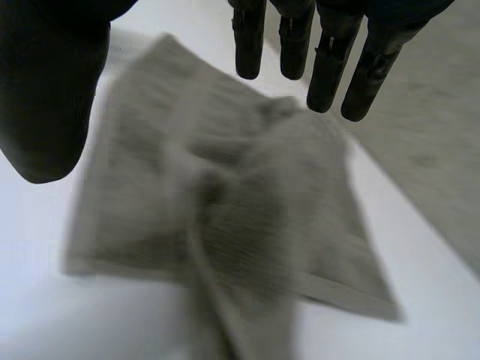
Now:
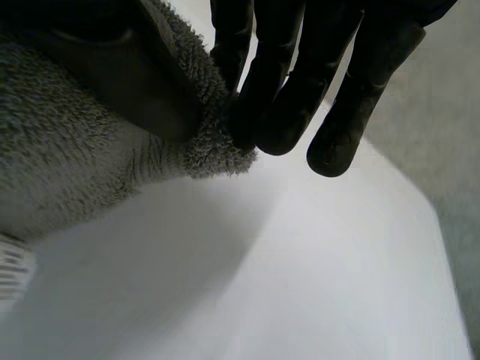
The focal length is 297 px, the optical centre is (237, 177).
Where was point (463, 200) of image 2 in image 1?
out of view
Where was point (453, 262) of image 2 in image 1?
out of view
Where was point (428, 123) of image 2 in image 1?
out of view
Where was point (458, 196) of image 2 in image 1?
out of view
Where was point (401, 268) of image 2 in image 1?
out of view
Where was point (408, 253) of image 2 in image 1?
out of view
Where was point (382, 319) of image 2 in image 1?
out of view
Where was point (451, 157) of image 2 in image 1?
out of view
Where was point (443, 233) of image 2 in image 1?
out of view
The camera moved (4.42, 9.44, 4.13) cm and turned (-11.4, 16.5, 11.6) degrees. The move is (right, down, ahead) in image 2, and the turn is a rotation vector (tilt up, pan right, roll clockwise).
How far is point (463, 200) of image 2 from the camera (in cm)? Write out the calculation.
Same point in image 1: out of view, so can't triangulate
Depth by eye: about 57.2 cm
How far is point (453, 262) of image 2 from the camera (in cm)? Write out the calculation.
Same point in image 1: out of view, so can't triangulate
Depth by eye: about 63.1 cm
